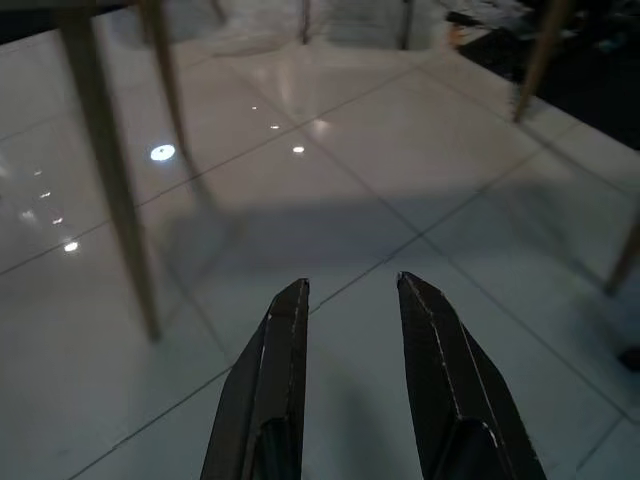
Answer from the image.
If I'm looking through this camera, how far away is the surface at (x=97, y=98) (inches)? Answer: 19.4 inches
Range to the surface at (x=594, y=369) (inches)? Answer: 32.1 inches
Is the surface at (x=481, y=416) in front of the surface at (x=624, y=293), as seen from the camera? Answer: Yes
